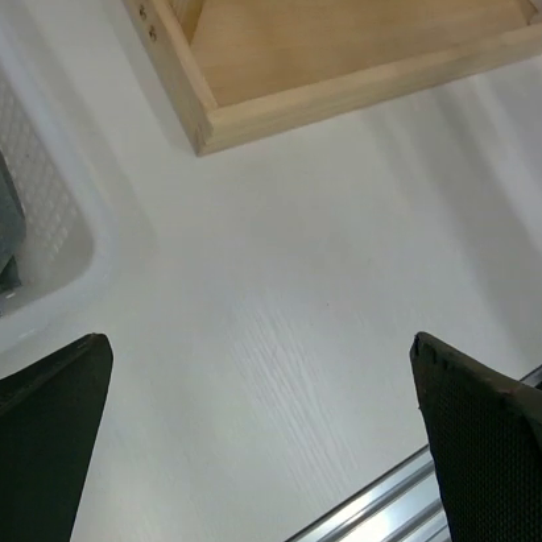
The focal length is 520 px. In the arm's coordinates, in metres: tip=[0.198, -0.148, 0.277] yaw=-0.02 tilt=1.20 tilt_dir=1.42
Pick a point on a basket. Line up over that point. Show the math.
Basket: at (54, 186)
Going straight down, the gripper lands at: (146, 407)
Gap right in the image: about -0.077 m
Gap up in the image: about 0.125 m
Image right, in the arm's axes = (cos(yaw), sin(yaw)) = (cos(-0.02), sin(-0.02)) = (1.000, -0.020)
Image up, in the arm's axes = (-sin(yaw), cos(yaw)) = (0.020, 1.000)
Move = gap right * image right + gap up * image up = -0.077 * (1.000, -0.020) + 0.125 * (0.020, 1.000) = (-0.074, 0.127) m
Goal = tip + move = (0.198, -0.148) + (-0.074, 0.127) = (0.124, -0.021) m
Length of the move = sqrt((-0.074)^2 + 0.127^2) = 0.147 m
Lined up before moving (within 0.02 m)? 0.147 >= 0.02, so no
